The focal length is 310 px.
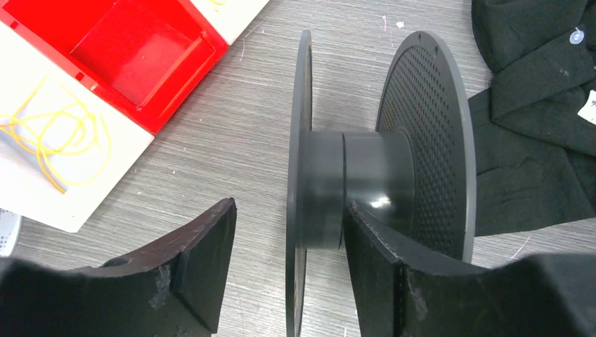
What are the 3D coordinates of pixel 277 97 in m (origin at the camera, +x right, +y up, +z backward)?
(-0.018, 0.082, -0.330)

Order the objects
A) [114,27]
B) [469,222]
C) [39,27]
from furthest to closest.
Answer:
[114,27]
[39,27]
[469,222]

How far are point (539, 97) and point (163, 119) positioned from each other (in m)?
0.361

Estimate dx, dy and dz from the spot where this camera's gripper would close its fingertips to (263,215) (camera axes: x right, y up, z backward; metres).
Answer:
(-0.028, -0.026, -0.158)

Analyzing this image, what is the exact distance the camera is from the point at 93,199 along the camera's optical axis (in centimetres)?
28.9

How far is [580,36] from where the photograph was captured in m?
0.281

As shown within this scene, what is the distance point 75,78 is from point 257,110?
0.165 meters

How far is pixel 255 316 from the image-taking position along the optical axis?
0.290m

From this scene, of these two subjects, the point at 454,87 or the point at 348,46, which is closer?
the point at 454,87

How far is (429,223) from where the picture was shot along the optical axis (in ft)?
0.469

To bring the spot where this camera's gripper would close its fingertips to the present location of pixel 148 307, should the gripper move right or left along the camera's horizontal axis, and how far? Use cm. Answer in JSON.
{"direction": "left", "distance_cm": 2.7}

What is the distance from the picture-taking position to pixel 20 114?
345mm

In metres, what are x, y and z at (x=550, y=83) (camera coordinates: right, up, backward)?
(0.239, 0.083, -0.280)

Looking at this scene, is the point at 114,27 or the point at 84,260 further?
the point at 114,27

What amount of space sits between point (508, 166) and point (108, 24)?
47.1 cm

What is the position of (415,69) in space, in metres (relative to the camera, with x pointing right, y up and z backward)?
(0.066, 0.056, -0.166)

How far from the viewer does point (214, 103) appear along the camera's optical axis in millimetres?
334

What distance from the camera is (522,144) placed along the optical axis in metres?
0.298

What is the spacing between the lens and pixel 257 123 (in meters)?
0.326

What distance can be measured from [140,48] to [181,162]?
150 millimetres

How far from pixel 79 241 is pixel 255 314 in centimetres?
20.1

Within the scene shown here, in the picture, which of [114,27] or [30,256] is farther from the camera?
[114,27]

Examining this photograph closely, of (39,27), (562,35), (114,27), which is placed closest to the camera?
(562,35)

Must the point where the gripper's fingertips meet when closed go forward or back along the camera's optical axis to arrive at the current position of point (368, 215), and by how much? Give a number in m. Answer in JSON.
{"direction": "back", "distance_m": 0.027}

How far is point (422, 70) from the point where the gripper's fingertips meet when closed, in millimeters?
100

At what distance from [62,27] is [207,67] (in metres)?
0.176

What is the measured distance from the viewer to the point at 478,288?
0.046 m
